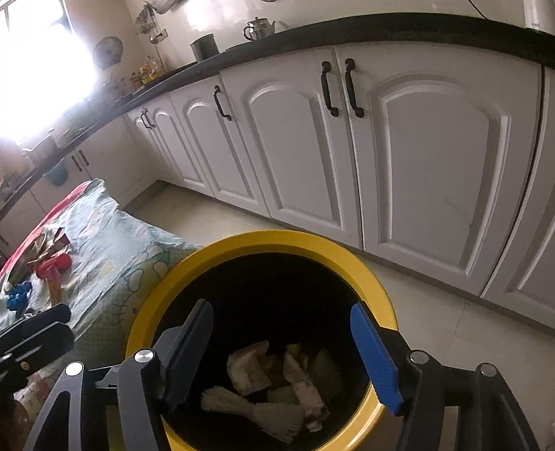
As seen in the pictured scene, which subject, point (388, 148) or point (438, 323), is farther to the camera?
point (438, 323)

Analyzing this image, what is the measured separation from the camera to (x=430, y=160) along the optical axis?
0.44m

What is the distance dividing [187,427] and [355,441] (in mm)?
174

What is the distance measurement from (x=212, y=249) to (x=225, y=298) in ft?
0.23

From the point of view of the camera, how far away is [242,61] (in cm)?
58.0

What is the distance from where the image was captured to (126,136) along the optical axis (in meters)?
1.53

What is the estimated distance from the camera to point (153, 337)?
0.25m

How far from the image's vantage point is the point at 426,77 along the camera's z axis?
33.9cm

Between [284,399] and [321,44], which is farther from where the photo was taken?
[321,44]

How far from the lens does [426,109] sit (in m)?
0.38

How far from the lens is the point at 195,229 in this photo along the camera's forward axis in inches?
51.29

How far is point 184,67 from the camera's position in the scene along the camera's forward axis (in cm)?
122.7

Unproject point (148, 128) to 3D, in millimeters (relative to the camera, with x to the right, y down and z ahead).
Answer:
(-759, -585, 1310)

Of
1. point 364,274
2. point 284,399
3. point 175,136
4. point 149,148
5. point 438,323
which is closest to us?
point 364,274

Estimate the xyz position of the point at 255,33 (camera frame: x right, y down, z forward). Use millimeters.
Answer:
(-101, -869, 922)

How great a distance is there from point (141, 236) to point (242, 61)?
0.53 meters

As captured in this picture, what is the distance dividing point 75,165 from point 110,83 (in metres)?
0.90

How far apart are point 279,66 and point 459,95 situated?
0.40m

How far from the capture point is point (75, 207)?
0.53 m

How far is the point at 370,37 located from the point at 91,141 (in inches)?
69.80

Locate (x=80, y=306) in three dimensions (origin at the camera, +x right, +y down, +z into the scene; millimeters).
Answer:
(-252, 97, 243)

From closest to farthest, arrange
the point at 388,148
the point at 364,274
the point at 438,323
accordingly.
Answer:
1. the point at 364,274
2. the point at 388,148
3. the point at 438,323

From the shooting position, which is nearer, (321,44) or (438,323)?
(321,44)
